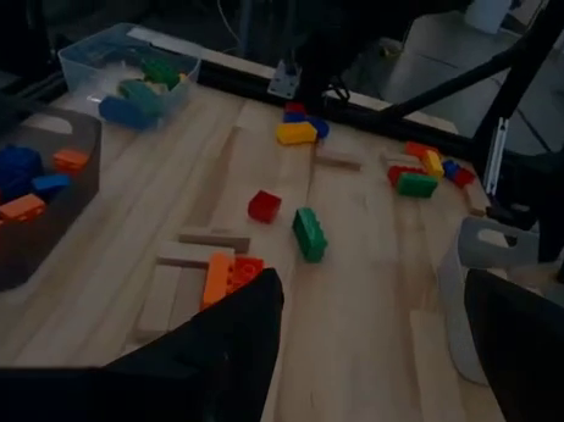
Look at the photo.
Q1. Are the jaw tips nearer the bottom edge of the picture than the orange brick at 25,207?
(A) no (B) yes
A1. B

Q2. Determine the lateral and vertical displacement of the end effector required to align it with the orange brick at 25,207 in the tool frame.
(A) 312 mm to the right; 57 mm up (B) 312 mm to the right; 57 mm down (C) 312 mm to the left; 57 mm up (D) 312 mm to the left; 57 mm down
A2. D

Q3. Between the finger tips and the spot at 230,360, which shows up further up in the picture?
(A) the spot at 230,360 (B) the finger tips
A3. B

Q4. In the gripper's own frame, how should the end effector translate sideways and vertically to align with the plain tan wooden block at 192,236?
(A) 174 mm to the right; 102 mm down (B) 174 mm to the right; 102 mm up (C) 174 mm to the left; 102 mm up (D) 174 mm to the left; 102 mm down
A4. D

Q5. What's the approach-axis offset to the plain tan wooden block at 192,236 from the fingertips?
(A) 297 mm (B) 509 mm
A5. A

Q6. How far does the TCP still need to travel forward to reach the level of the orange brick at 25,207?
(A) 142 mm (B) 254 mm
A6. B

